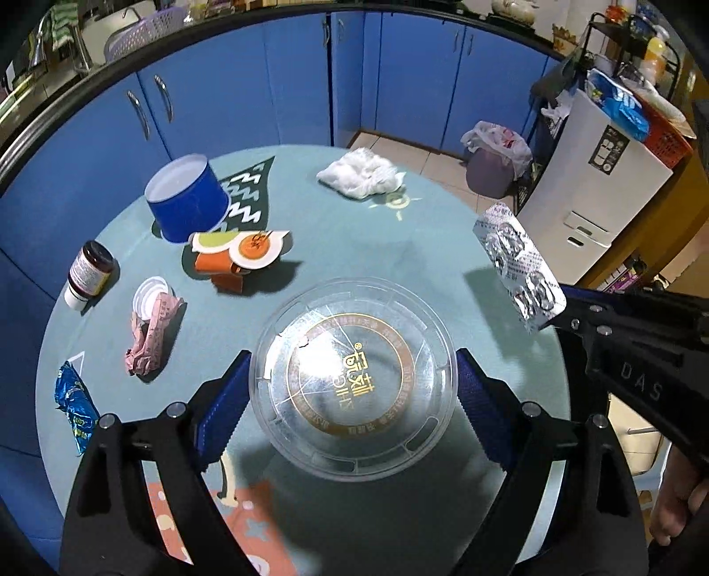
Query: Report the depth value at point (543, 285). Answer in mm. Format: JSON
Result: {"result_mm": 117}
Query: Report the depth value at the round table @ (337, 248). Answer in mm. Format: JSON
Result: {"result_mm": 219}
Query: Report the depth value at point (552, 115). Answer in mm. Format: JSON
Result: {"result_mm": 658}
